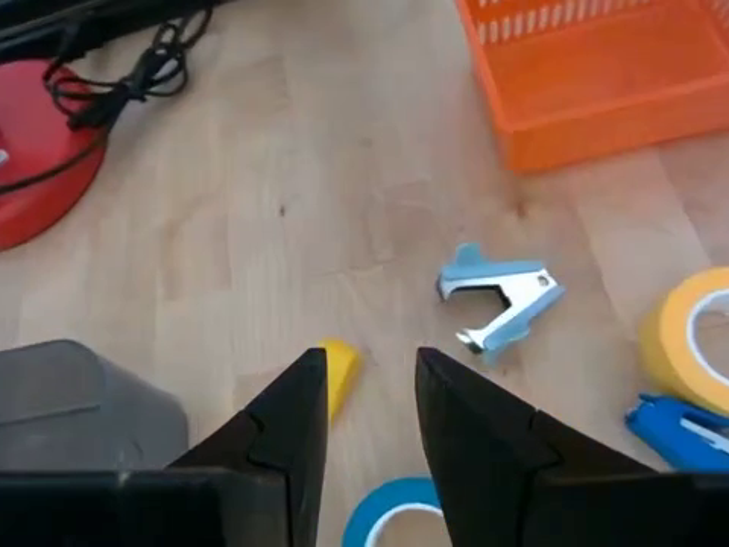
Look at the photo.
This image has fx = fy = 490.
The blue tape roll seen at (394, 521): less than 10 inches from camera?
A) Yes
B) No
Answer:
A)
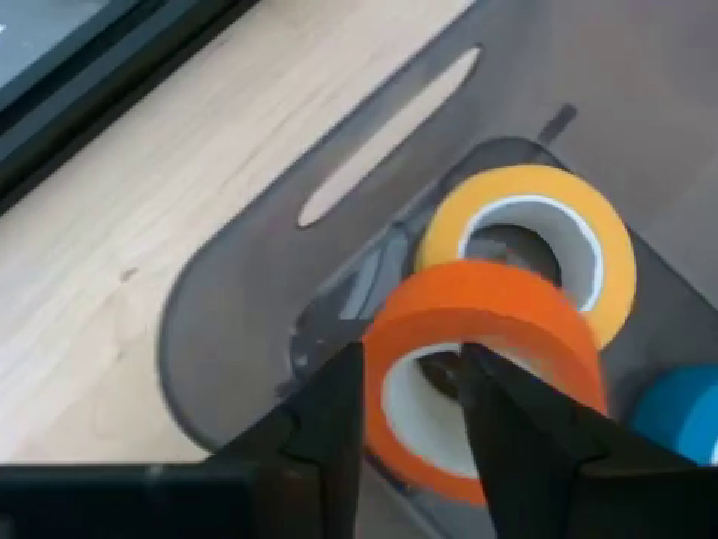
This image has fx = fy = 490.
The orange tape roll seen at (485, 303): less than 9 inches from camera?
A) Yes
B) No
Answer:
A)
